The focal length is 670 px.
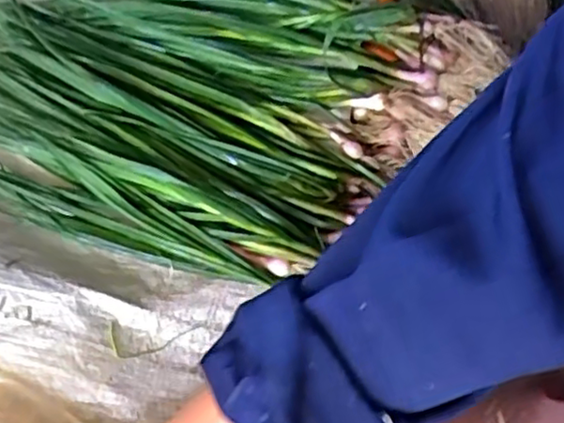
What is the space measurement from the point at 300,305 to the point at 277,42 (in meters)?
0.378

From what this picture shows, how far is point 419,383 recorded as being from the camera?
0.277m

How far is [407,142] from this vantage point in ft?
1.952

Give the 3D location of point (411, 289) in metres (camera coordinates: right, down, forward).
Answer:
(0.052, 0.032, 0.262)

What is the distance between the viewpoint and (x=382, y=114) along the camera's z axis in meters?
0.597

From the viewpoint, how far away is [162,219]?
0.557 meters

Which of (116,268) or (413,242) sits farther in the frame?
(116,268)

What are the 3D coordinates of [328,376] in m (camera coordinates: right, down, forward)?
(0.021, 0.072, 0.286)

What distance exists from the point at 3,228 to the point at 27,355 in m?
0.120

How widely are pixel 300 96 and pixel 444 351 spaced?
1.272ft

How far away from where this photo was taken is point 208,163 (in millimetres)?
570

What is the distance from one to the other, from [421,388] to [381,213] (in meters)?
0.078

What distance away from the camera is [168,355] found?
52.1cm

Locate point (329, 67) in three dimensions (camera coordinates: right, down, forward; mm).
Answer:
(45, -130, 615)

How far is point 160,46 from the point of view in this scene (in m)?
0.634

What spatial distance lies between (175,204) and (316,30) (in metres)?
0.209

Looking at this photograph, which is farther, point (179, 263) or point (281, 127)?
point (281, 127)

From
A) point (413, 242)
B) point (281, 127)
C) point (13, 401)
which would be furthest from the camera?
point (281, 127)

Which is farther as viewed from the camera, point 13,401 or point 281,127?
point 281,127

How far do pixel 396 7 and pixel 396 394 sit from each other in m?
0.414

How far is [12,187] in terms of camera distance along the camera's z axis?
1.970 feet

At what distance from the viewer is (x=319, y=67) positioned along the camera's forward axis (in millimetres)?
614

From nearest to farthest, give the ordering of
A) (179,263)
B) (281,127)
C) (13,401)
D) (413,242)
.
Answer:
(413,242)
(13,401)
(179,263)
(281,127)
